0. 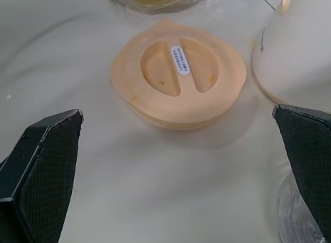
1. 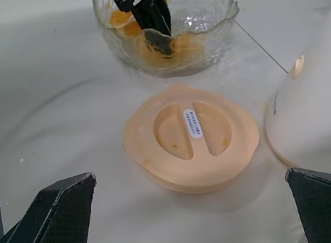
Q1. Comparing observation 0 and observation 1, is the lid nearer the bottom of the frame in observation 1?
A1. yes

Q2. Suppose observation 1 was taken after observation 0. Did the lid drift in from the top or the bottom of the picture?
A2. the top

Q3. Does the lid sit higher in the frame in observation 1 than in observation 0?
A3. no

